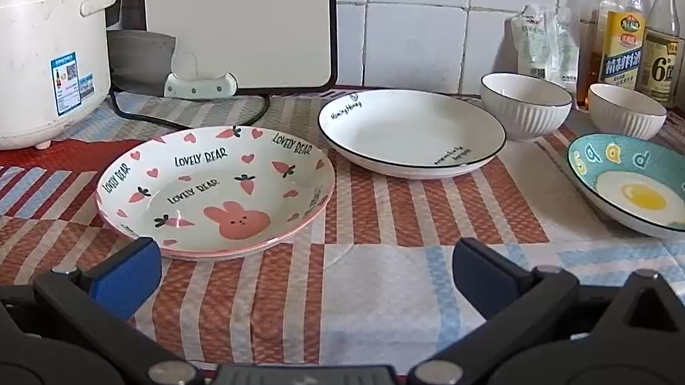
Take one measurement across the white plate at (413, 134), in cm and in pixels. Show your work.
Real size ≈ 19.6 cm
Edges: (318, 121), (502, 147)
Size in pixels = √((502 - 318)² + (147 - 121)²) = 186 px
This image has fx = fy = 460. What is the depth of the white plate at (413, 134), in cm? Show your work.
Depth = focal length · real size / size in pixels = 460 · 19.6 / 186 = 48.5 cm
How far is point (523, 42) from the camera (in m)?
0.608
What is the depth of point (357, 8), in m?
0.634
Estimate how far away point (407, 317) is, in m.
0.272
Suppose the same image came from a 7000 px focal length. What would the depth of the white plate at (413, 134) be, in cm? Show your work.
Depth = focal length · real size / size in pixels = 7000 · 19.6 / 186 = 737.6 cm
